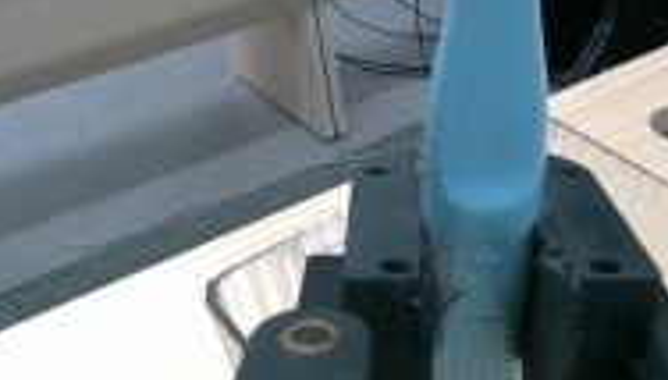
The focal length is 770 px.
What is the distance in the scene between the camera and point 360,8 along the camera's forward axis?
7.067 ft

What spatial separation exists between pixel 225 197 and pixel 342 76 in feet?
1.888

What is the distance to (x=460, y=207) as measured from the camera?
8.4 centimetres

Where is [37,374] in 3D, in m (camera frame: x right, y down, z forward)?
(-0.124, 0.077, 0.338)

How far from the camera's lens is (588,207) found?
0.087m

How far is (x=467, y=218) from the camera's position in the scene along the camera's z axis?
0.277 ft

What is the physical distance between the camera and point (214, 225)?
167.3 centimetres

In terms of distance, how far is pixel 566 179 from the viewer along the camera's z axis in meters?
0.095

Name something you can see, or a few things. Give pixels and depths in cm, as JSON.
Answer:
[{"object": "light blue toothbrush", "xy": [481, 90], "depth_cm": 7.9}]

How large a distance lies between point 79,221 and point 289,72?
59.4 cm

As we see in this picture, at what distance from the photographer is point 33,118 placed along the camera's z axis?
227.4 centimetres

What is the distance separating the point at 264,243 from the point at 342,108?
4.987ft

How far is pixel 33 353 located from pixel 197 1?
1317 millimetres

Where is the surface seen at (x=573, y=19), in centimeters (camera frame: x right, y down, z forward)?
(48.7, -34.6, 150.8)

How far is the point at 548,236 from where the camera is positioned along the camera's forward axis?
0.084 metres

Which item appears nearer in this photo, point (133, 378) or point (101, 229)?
point (133, 378)

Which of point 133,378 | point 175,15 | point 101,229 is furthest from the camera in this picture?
point 101,229
